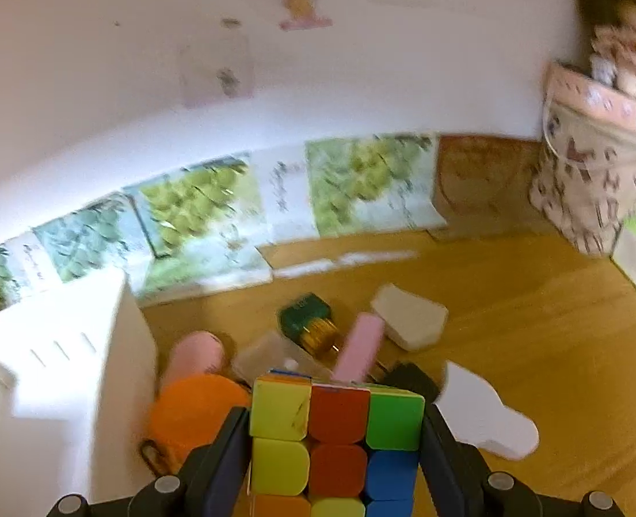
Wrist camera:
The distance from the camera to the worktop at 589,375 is twenty-three centimetres.
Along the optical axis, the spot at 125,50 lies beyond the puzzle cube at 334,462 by nineteen centimetres.
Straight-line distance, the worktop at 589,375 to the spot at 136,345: thirty-nine centimetres.
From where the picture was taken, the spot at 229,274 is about thirty-eight centimetres away.
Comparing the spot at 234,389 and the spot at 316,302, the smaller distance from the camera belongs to the spot at 234,389.
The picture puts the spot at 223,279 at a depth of thirty-seven centimetres.
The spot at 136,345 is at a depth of twenty-five centimetres.
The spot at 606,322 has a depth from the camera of twenty-eight centimetres.
